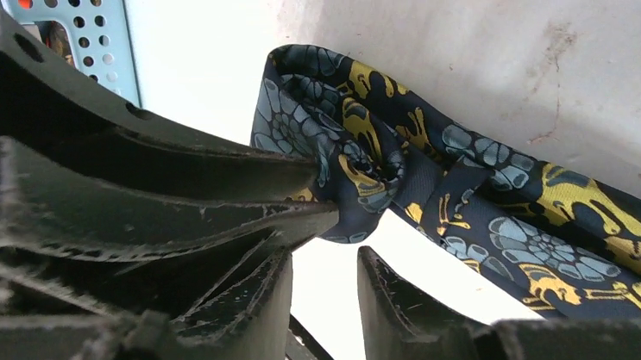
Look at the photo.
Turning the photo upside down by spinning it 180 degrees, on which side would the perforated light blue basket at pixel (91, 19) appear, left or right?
right
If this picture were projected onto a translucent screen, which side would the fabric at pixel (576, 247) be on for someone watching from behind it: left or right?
left
